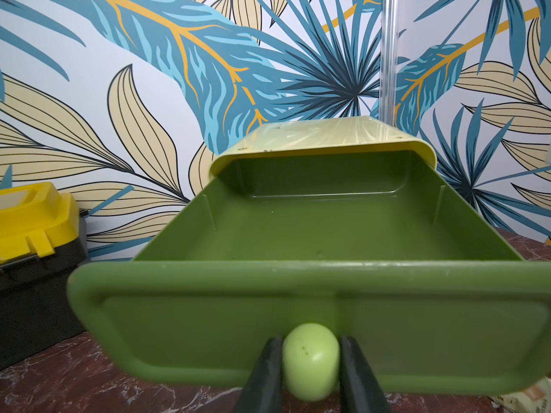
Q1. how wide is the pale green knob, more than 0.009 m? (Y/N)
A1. Y

